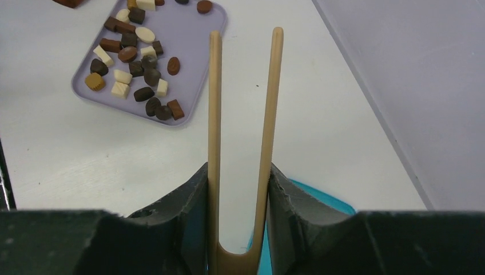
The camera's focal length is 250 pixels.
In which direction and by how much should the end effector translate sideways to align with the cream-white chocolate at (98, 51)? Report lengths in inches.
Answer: Around 10.3 inches to the left.
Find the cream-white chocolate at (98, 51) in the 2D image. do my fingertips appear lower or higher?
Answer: The fingertips are lower in the 2D image.
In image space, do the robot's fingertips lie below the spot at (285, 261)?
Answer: No.
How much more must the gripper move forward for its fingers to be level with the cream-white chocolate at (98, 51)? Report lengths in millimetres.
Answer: I'd say 330 millimetres.
